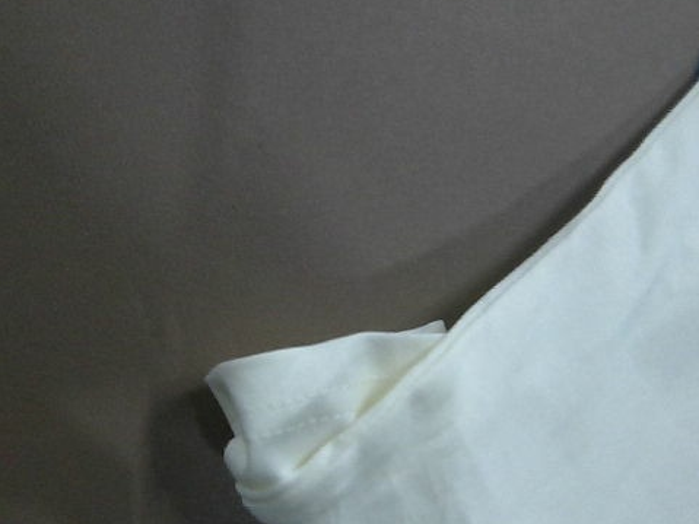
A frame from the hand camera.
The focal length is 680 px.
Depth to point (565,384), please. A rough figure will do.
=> 0.20m
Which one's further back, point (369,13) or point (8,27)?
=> point (369,13)
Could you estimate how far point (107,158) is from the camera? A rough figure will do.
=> 0.17m
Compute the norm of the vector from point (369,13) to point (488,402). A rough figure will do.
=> 0.11m
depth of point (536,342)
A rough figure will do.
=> 0.20m
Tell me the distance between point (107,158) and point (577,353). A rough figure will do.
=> 0.14m
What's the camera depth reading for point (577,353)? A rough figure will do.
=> 0.20m
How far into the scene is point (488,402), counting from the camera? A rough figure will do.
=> 0.19m
